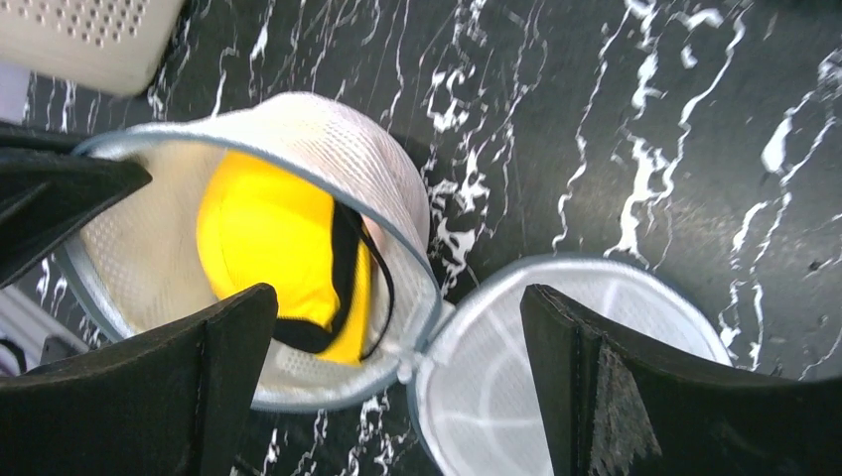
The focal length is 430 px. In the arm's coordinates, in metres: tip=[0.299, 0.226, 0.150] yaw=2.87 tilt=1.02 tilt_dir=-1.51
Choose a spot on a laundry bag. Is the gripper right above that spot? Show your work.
Laundry bag: at (367, 159)
Spot straight below the gripper: (504, 281)
Gap right in the picture: about -0.038 m
Gap up in the picture: about 0.060 m
Picture right, in the arm's axes = (cos(yaw), sin(yaw)) = (cos(2.87), sin(2.87)) = (-0.963, 0.268)
Picture up, in the arm's axes = (-sin(yaw), cos(yaw)) = (-0.268, -0.963)
Move = gap right * picture right + gap up * picture up = -0.038 * (-0.963, 0.268) + 0.060 * (-0.268, -0.963) = (0.021, -0.068) m
New position = tip + move = (0.299, 0.226) + (0.021, -0.068) = (0.320, 0.158) m
Distance to move = sqrt(0.021^2 + (-0.068)^2) = 0.071 m
Lined up (within 0.02 m)? 0.071 >= 0.02, so no
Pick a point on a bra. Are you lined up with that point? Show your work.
Bra: at (263, 228)
Spot straight below the gripper: (504, 281)
Gap right in the picture: about -0.096 m
Gap up in the picture: about 0.029 m
Picture right, in the arm's axes = (cos(yaw), sin(yaw)) = (cos(2.87), sin(2.87)) = (-0.963, 0.268)
Picture up, in the arm's axes = (-sin(yaw), cos(yaw)) = (-0.268, -0.963)
Move = gap right * picture right + gap up * picture up = -0.096 * (-0.963, 0.268) + 0.029 * (-0.268, -0.963) = (0.085, -0.054) m
New position = tip + move = (0.299, 0.226) + (0.085, -0.054) = (0.384, 0.172) m
Distance to move = sqrt(0.085^2 + (-0.054)^2) = 0.101 m
Lined up (within 0.02 m)? 0.101 >= 0.02, so no
